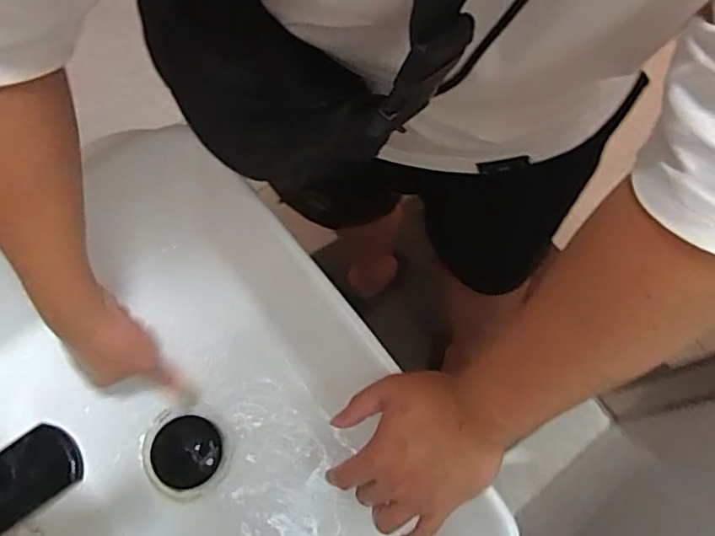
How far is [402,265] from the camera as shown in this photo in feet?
3.730

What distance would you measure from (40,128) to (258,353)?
0.293m

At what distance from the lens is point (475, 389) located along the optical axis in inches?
15.15

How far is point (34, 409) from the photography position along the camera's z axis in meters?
0.529

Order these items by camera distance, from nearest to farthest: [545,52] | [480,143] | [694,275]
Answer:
[694,275] → [545,52] → [480,143]

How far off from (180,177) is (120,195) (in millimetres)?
60

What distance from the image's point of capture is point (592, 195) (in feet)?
2.014

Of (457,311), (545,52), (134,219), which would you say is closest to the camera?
(545,52)

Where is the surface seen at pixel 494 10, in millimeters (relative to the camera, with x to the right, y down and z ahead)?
(70, -132, 298)

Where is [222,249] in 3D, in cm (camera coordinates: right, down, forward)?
(-13.9, -1.9, 59.5)

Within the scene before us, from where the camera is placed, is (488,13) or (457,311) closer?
(488,13)

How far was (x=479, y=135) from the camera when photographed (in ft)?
1.620

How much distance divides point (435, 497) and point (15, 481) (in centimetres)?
26.1

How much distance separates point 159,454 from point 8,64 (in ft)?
1.168

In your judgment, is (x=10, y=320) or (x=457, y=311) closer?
(x=10, y=320)

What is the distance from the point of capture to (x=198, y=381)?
0.552m

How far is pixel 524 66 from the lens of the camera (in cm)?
33.8

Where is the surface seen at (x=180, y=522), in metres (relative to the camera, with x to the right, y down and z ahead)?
(-0.156, 0.225, 0.514)

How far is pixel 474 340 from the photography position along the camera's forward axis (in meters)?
0.995

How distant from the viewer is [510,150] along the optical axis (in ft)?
1.754

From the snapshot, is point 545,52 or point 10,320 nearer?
point 545,52

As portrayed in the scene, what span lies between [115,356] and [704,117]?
438 mm

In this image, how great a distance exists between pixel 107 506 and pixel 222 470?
0.100 metres
